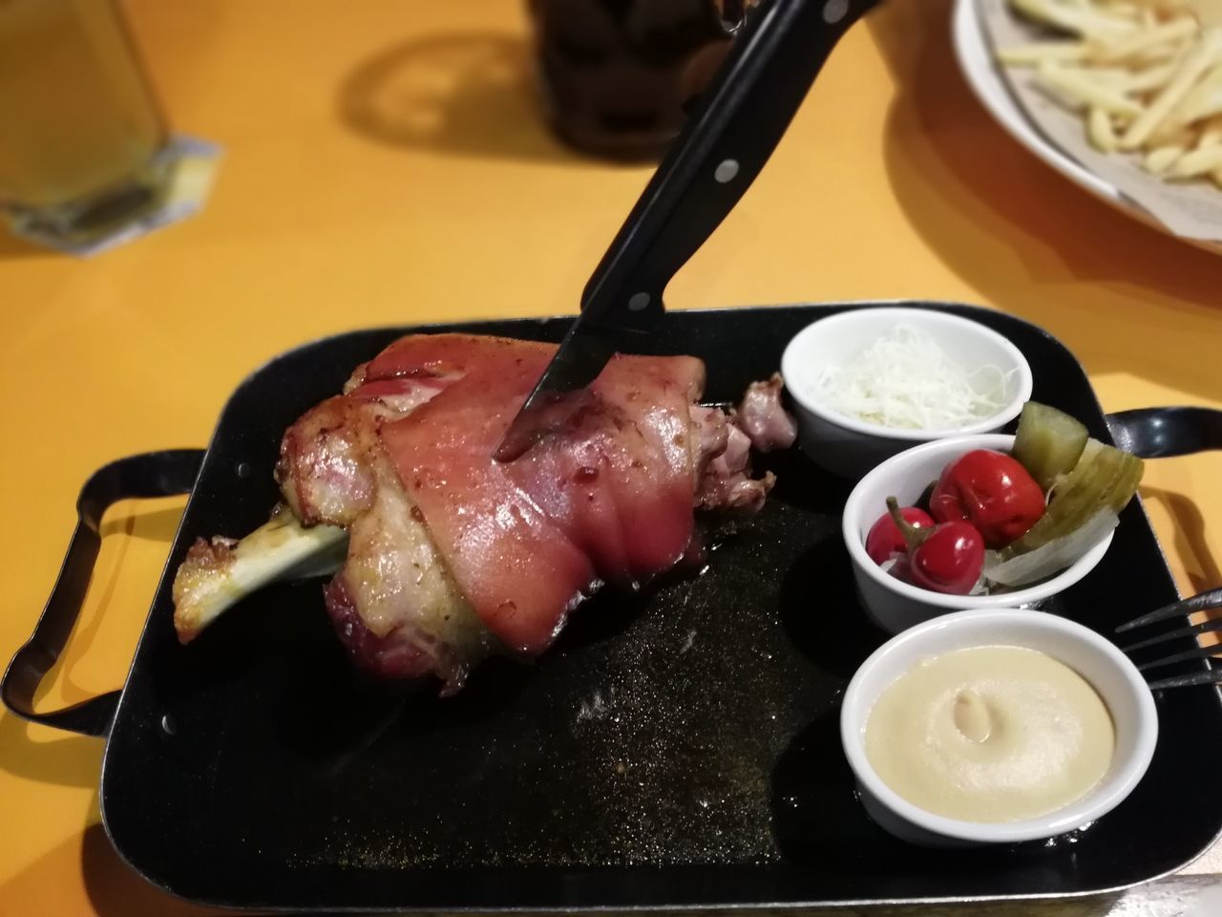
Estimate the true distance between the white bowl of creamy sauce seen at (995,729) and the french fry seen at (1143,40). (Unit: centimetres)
32.6 cm
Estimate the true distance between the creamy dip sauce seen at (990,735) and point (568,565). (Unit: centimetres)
12.9 cm
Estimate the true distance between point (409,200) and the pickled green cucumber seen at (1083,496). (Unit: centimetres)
37.2 cm
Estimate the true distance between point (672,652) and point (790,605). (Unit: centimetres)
4.1 cm
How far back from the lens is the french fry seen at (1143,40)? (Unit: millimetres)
543 mm
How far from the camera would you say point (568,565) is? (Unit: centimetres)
40.0 cm
